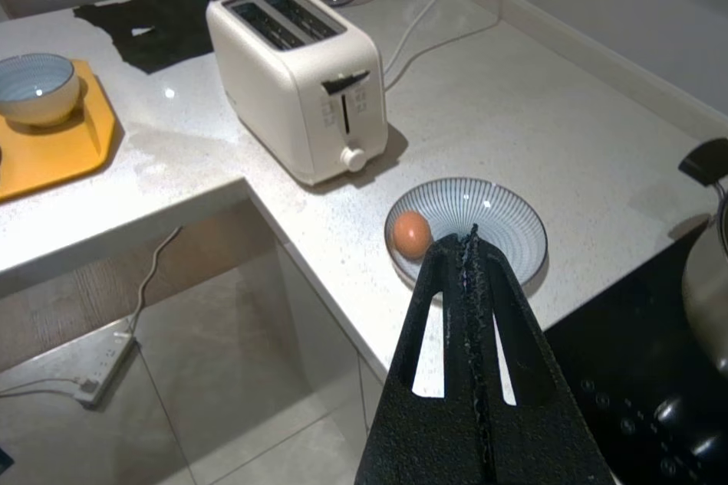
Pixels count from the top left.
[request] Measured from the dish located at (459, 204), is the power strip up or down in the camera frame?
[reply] down
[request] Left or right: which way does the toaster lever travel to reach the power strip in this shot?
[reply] left
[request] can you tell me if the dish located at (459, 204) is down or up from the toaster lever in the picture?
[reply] down
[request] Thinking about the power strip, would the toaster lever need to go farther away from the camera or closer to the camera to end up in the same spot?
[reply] farther
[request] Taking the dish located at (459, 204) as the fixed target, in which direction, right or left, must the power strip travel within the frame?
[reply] right
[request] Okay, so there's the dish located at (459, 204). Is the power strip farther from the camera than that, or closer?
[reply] farther
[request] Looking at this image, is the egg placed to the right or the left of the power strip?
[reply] right
